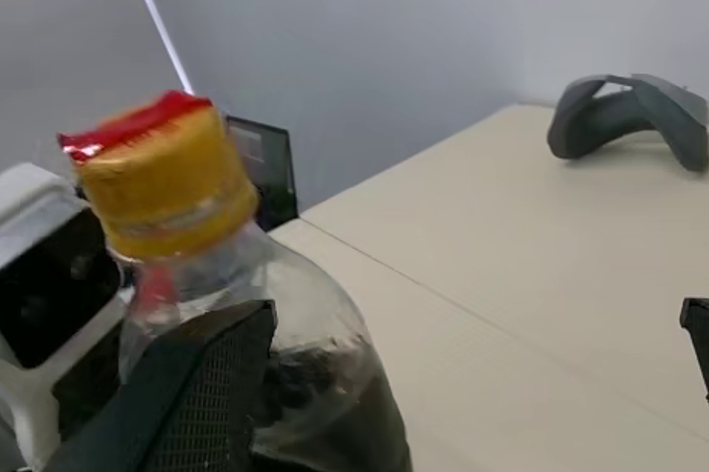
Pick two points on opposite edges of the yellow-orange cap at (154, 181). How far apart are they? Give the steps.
Physical size ≈ 2.7 cm
Edge pixels: (95, 209), (232, 145)
Apparent size = √((232 − 95)² + (209 − 145)²) = 151 px
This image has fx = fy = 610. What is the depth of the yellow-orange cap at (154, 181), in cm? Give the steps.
Distance = focal length × physical size ÷ apparent size = 610 × 2.7 ÷ 151 = 10.9 cm
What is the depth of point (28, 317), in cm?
14.5
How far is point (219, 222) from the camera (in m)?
0.115
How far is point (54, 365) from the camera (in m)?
0.154
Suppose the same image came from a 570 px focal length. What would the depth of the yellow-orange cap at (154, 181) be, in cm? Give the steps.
Distance = focal length × physical size ÷ apparent size = 570 × 2.7 ÷ 151 = 10.2 cm
